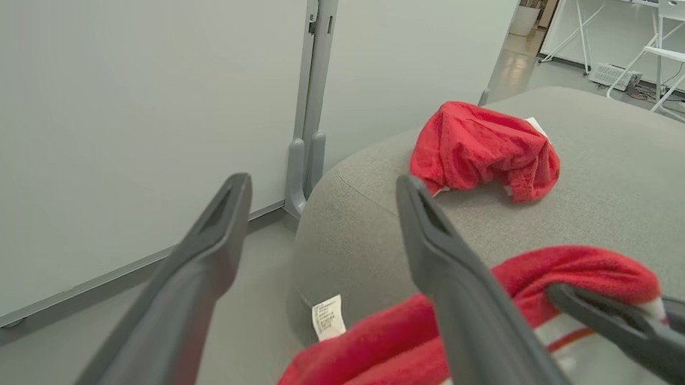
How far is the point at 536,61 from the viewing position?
391.2cm

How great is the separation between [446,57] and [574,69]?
135.12 inches

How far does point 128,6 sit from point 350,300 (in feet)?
1.63

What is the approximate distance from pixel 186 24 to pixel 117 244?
386 mm

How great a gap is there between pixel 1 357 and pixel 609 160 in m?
1.03

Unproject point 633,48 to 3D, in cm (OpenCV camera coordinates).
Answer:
(264.7, -130.6, 332.6)

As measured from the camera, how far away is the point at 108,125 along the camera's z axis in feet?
1.63

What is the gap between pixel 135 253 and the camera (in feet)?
2.11

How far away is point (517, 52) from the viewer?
4.18 metres

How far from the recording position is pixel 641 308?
0.446ft

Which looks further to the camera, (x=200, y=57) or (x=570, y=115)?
(x=570, y=115)

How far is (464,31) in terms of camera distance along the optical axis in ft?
3.72

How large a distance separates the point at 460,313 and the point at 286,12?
0.67 m

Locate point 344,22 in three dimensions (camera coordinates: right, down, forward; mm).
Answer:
(7, -361, 750)

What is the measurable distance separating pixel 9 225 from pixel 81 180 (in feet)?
0.35

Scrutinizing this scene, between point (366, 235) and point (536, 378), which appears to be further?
point (366, 235)

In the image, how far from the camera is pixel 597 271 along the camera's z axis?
0.14 m

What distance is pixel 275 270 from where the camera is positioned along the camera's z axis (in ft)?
2.60

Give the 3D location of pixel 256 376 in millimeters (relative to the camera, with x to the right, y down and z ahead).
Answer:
(-138, 297, 600)

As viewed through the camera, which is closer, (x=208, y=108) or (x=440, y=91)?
(x=208, y=108)

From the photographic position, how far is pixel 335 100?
33.50 inches

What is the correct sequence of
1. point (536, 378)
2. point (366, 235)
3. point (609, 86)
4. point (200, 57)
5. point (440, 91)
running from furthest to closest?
1. point (609, 86)
2. point (440, 91)
3. point (200, 57)
4. point (366, 235)
5. point (536, 378)

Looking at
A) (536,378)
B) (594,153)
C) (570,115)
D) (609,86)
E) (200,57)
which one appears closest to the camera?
(536,378)
